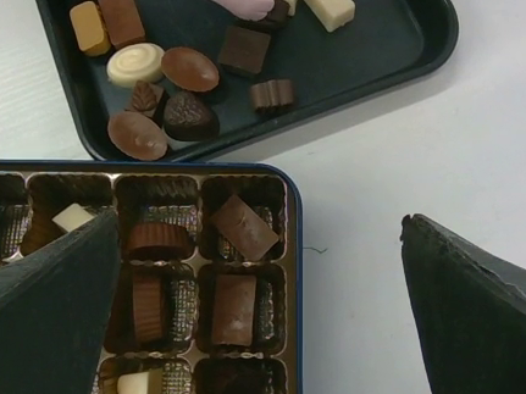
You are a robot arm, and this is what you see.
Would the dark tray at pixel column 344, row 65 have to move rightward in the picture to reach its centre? No
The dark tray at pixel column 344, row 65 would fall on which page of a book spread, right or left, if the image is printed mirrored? Left
